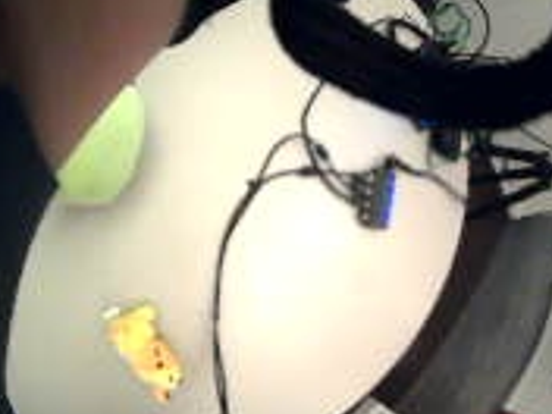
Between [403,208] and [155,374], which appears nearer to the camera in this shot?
[155,374]

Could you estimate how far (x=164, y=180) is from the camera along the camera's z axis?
0.270m

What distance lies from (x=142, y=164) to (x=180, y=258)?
0.113 meters

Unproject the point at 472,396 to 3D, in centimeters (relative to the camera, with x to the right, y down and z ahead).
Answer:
(108.1, 107.7, 87.2)

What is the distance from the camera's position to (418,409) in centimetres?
106.2

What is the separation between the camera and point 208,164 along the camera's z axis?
11.15 inches

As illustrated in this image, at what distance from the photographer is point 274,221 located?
30.0 cm

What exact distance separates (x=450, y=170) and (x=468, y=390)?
1.464 meters

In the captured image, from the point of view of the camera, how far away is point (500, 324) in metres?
1.028

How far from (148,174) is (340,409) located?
416mm

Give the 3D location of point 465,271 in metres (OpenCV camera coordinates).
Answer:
(1.198, 0.400, 1.294)

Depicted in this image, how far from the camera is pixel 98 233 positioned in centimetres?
24.7

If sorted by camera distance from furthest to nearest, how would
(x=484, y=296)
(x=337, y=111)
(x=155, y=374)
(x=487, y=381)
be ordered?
(x=484, y=296)
(x=487, y=381)
(x=337, y=111)
(x=155, y=374)

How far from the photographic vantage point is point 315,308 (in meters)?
0.306

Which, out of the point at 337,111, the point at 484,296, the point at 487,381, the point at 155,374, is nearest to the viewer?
the point at 155,374

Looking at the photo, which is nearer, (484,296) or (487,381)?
(487,381)

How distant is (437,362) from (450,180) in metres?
1.504

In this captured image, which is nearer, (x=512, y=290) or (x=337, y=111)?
(x=337, y=111)

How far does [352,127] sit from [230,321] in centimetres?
29.8

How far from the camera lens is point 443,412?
932 millimetres

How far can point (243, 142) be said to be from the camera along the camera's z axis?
294mm

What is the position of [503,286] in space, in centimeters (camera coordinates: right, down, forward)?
(146.7, 50.7, 115.9)

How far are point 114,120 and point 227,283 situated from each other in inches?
8.74
